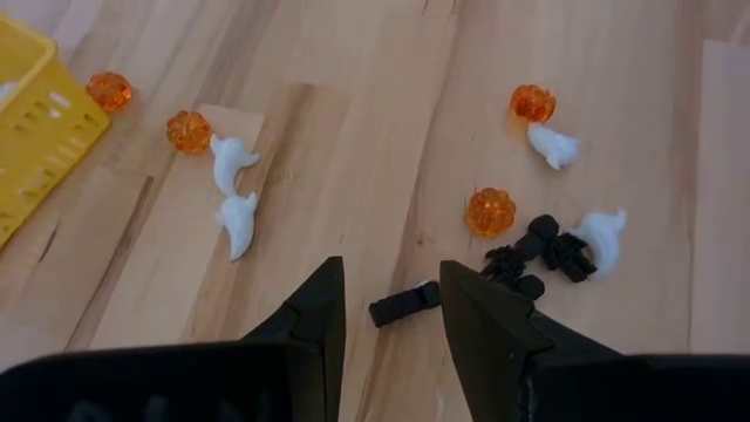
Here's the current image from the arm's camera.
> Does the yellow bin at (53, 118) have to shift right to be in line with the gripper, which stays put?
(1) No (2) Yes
(2) Yes
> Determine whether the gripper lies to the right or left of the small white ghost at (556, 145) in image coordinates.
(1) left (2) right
(1) left
